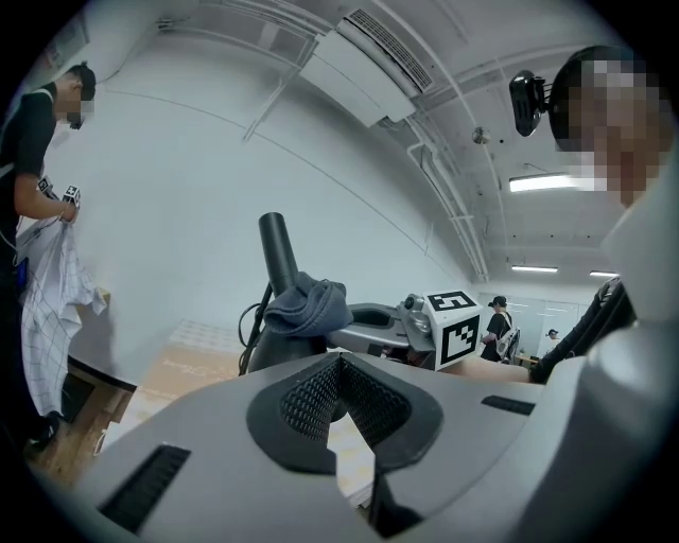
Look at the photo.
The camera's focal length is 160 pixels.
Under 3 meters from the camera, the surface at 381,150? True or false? True
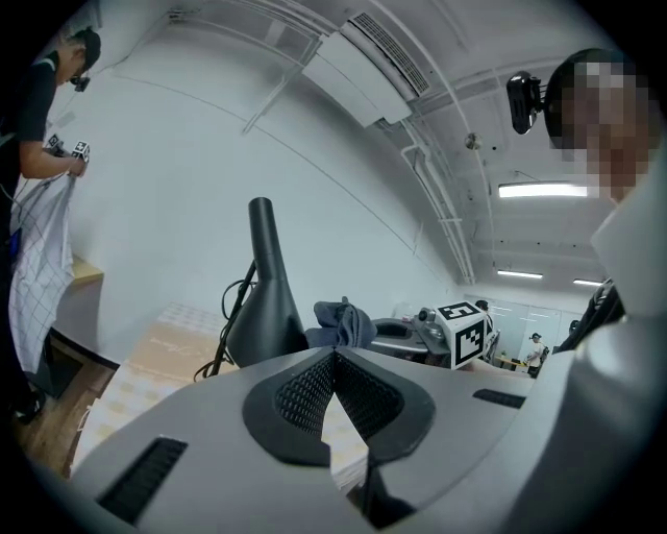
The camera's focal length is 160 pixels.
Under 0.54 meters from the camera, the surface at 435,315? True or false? True
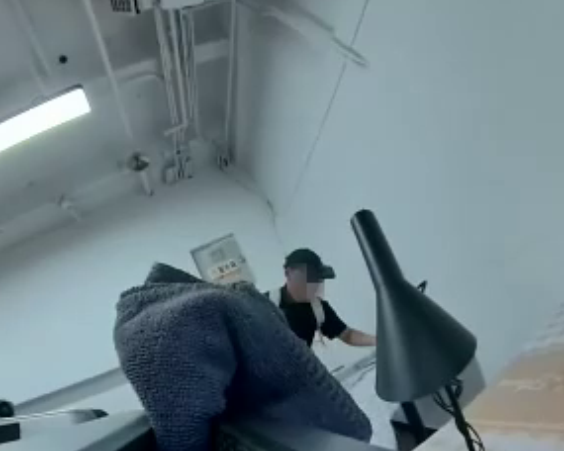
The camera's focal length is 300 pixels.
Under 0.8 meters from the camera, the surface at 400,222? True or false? False
